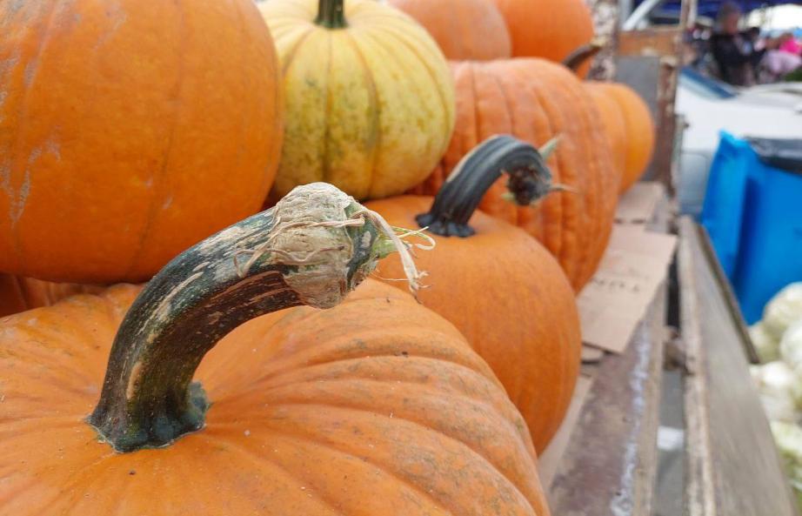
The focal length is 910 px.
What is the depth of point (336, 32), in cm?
76.7
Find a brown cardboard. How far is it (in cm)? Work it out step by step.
Pixel: (624, 285)
Edges: (593, 345), (651, 232)
Span in the image = √((651 − 593)² + (345 − 232)²) = 127 px
Physical span ≈ 15.6 cm
Depth = focal length × physical span ÷ span in the image = 910 × 15.6 ÷ 127 = 111.8 cm
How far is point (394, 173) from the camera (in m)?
0.791
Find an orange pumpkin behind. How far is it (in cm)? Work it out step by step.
Pixel: (538, 123)
Edges: (477, 62), (601, 257)
Span in the image = √((601 − 477)² + (257 − 62)²) = 231 px
Physical span ≈ 24.7 cm
Depth = focal length × physical span ÷ span in the image = 910 × 24.7 ÷ 231 = 97.3 cm
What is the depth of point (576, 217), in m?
0.977
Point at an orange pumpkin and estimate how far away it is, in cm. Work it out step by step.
Pixel: (497, 283)
Edges: (456, 170), (558, 426)
Span in the image = √((558 − 456)² + (426 − 170)²) = 276 px
Physical span ≈ 22.8 cm
Depth = focal length × physical span ÷ span in the image = 910 × 22.8 ÷ 276 = 75.2 cm
